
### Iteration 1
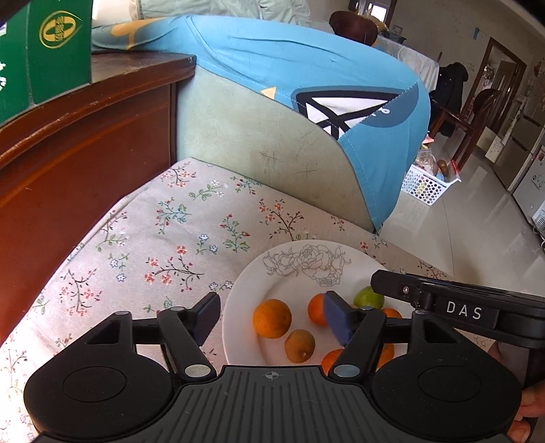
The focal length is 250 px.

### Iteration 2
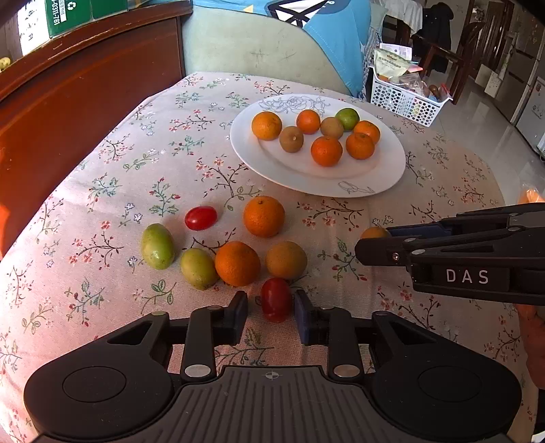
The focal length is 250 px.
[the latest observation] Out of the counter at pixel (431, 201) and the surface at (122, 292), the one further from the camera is the counter at pixel (431, 201).

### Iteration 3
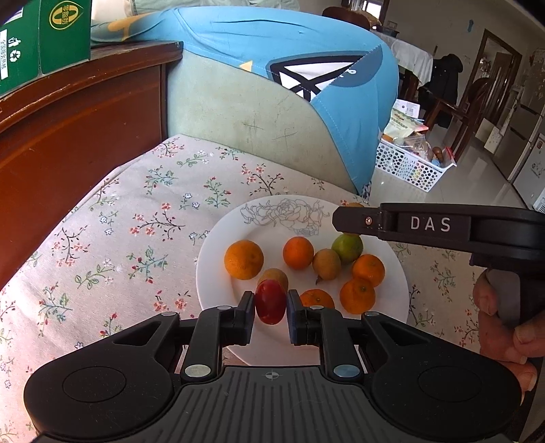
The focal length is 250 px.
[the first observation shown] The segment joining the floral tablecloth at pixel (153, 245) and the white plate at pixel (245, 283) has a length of 10.9 centimeters.
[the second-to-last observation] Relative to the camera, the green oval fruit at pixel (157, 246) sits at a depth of 16.9 centimeters.

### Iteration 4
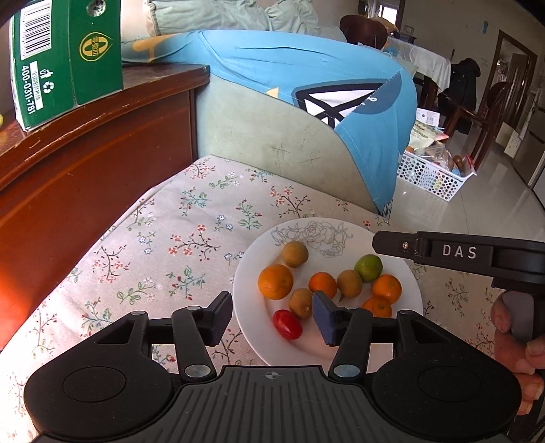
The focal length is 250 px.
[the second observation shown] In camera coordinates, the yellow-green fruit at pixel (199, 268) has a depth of 16.4 centimeters.

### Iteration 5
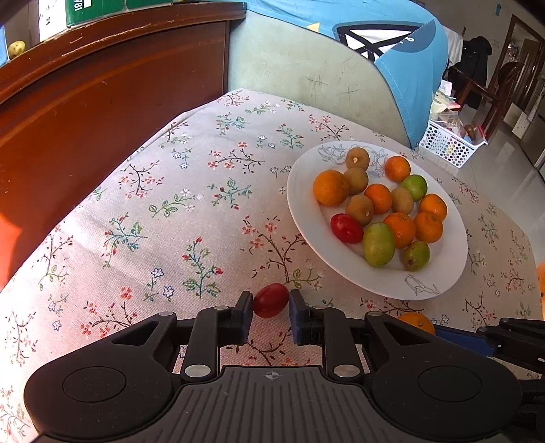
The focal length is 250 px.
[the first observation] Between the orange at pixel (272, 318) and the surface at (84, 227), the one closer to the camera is the orange at pixel (272, 318).
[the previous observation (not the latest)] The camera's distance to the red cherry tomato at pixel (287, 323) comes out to 21.4 centimeters.
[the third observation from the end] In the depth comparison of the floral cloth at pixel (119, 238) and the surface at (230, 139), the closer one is the floral cloth at pixel (119, 238).
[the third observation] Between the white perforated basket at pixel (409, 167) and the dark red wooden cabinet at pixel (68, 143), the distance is 124.8 centimeters.
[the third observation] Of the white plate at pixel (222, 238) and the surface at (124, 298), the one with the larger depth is the white plate at pixel (222, 238).
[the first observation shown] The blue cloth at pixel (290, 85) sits 24.6 centimeters from the camera.
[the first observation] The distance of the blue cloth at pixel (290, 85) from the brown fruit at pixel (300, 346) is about 26.1 centimeters.
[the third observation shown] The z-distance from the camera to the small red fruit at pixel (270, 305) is 13.7 centimeters.
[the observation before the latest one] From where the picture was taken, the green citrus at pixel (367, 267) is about 25.2 centimeters away.
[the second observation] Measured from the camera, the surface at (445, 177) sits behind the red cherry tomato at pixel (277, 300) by 11.7 centimeters.
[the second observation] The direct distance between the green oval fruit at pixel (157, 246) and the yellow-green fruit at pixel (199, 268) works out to 3.6 centimeters.
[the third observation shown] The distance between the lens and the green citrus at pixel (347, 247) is 23.5 centimeters.
